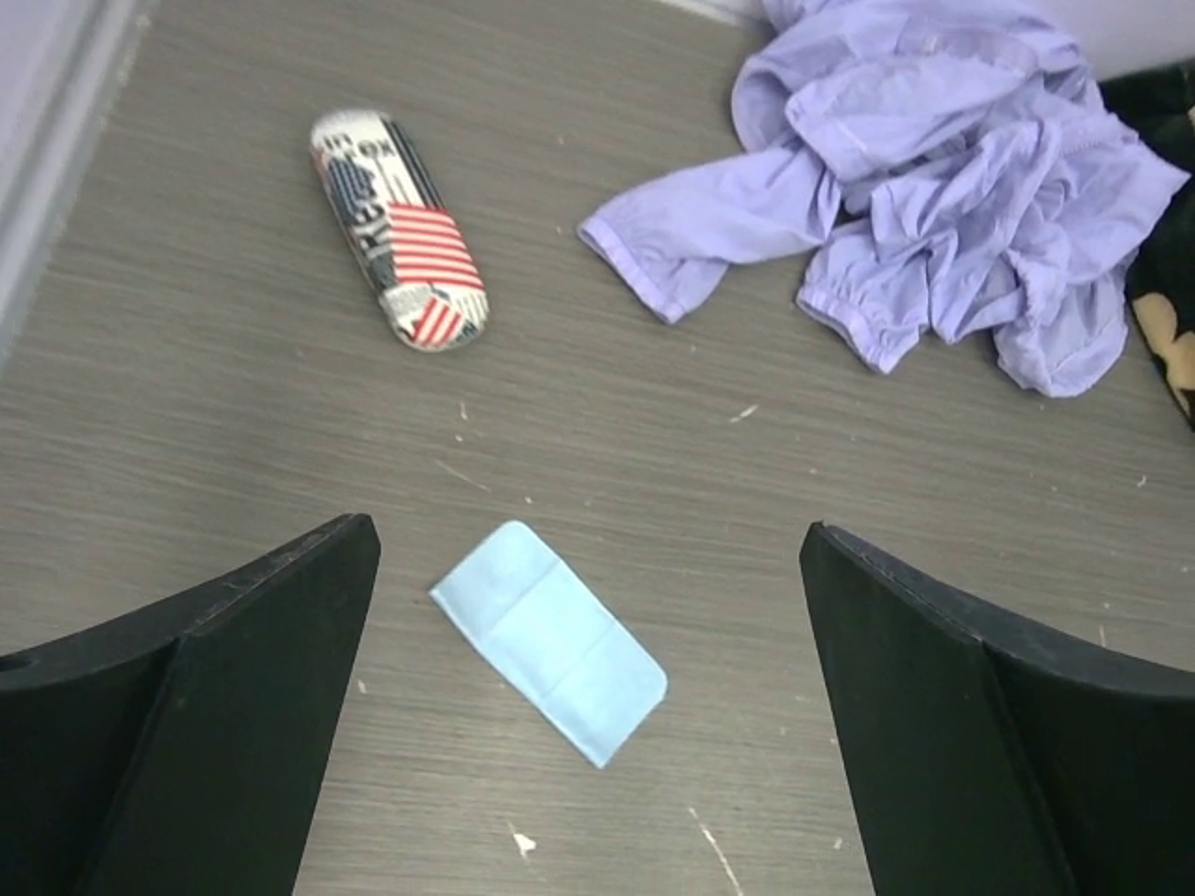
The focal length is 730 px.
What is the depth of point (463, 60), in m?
0.508
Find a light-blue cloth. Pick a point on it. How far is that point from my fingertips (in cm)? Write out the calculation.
Where the fingertips would meet: at (587, 533), depth ≈ 14.9 cm
Light-blue cloth: at (512, 596), depth ≈ 42.1 cm
Ahead = object depth - fingertip depth = 42.1 - 14.9 = 27.2 cm
Right of the fingertips ≈ -4.7 cm
Down from the fingertips ≈ 6.7 cm
Distance = sqrt(ahead^2 + right^2 + down^2) = sqrt(27.2^2 + (-4.7)^2 + 6.7^2) = 28.4 cm
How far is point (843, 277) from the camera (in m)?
0.518
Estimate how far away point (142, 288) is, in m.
0.414
